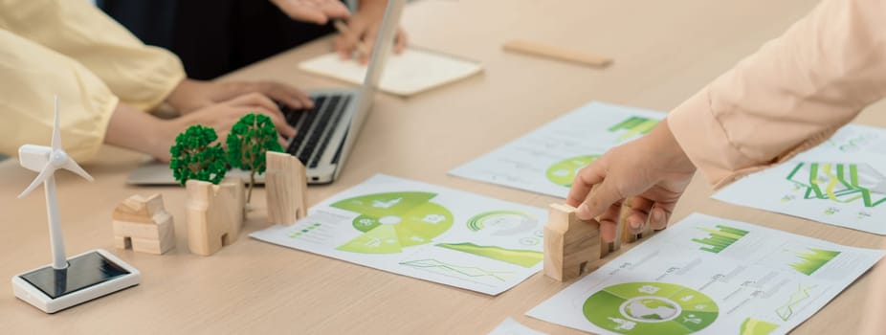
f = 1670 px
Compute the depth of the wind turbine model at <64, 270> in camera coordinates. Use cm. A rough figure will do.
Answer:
170 cm.
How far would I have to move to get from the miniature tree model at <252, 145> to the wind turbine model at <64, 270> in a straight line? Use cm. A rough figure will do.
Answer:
25 cm.
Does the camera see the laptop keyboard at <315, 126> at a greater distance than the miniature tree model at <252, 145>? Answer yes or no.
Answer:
Yes.
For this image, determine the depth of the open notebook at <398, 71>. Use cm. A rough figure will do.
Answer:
236 cm.
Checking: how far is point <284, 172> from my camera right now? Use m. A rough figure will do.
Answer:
1.81 m.
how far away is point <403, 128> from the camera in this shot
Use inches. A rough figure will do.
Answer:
84 in.
